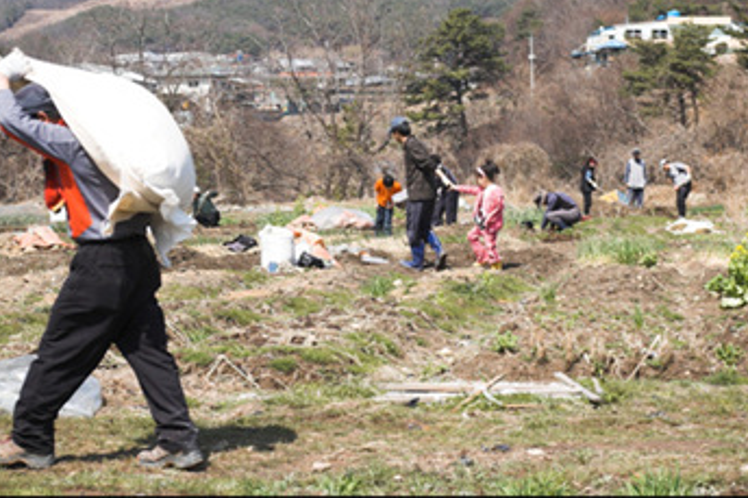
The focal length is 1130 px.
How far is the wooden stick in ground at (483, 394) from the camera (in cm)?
801.6
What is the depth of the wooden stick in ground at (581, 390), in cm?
832.0
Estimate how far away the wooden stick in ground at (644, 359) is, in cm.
960.2
